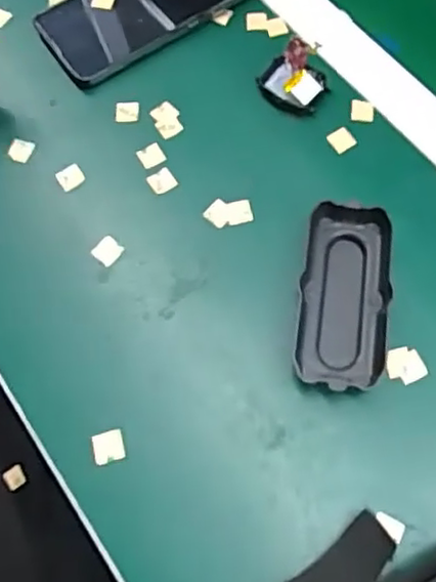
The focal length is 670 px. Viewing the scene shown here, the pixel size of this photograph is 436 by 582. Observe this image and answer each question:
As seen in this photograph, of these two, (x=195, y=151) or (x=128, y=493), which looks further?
(x=195, y=151)

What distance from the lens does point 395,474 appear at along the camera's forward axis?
383 mm

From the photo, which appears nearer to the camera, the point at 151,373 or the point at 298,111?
the point at 151,373

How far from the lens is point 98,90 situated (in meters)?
0.479

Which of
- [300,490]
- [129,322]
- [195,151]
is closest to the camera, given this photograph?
[300,490]

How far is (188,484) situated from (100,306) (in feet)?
0.375

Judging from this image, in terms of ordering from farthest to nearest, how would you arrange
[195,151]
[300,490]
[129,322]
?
1. [195,151]
2. [129,322]
3. [300,490]

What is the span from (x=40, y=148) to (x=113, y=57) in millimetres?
87

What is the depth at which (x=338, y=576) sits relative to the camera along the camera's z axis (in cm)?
35.5

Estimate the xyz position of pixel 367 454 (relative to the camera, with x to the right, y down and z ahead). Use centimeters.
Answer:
(8.3, 8.8, 38.7)

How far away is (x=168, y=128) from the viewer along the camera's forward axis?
46.5cm

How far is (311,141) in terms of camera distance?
0.456 metres

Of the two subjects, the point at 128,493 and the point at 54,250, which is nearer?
the point at 128,493

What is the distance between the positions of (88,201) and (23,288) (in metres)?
0.069

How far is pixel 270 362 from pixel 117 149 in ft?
0.595

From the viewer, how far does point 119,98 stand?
47.8 centimetres

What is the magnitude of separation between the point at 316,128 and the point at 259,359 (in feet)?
0.548

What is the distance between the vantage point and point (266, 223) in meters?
0.436

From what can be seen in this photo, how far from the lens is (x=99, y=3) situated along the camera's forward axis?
0.492 metres

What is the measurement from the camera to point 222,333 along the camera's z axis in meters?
0.411

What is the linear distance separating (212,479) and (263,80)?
264 mm

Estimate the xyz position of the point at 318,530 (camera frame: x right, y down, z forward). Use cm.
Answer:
(5.4, 12.2, 37.5)

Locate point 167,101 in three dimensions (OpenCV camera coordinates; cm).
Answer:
(-3.7, -13.5, 47.0)
